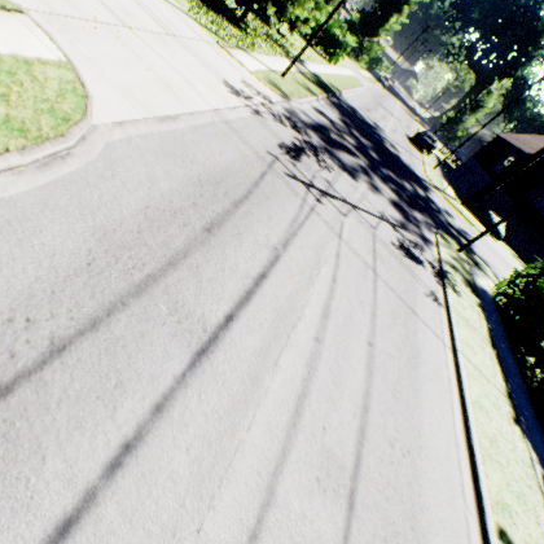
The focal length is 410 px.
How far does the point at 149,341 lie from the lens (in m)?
4.82

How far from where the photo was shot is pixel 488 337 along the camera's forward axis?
48.3 feet

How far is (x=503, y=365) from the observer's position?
13.7m

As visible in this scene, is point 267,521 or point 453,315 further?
point 453,315

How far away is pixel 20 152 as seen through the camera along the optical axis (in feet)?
16.5

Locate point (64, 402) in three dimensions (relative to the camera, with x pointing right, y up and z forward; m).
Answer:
(-1.93, -1.20, 3.70)

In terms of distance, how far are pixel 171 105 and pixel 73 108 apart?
325cm

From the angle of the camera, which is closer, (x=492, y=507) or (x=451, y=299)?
(x=492, y=507)

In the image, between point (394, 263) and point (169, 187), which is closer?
point (169, 187)

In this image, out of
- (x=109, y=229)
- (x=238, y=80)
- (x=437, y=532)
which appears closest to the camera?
(x=109, y=229)

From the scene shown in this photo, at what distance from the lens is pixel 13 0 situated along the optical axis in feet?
24.3

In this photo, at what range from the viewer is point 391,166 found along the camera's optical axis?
978 inches

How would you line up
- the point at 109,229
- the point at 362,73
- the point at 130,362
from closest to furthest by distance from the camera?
the point at 130,362
the point at 109,229
the point at 362,73

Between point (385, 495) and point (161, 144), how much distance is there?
22.9ft

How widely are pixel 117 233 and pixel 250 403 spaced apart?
2887 millimetres

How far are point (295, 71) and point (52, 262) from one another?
22.5 metres

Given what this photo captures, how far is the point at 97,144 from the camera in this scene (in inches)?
253

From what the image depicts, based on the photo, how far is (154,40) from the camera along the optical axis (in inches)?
447

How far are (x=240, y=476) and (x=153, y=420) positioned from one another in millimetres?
1161

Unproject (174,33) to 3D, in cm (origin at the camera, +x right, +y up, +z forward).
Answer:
(-326, 795, 1312)

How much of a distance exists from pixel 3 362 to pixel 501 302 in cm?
1977

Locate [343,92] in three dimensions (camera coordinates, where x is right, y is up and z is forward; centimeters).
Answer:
(538, 1386, 3209)

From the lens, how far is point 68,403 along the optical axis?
372cm
